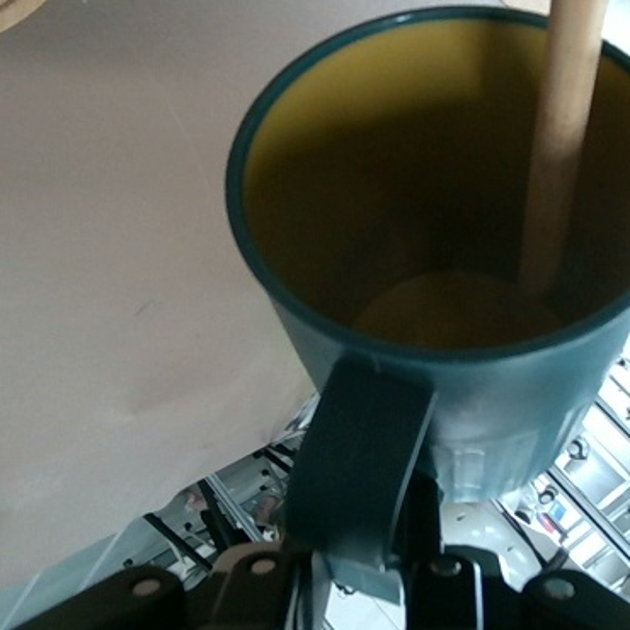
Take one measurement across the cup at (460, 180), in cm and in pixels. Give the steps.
Physical size ~ 10.9 cm
Opposite edges: (427, 8), (519, 485)
Size in the image = sqrt((519 - 427)**2 + (485 - 8)**2) = 486 px
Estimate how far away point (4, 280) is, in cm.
41.1
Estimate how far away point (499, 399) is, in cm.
11.5
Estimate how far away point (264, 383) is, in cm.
93.5
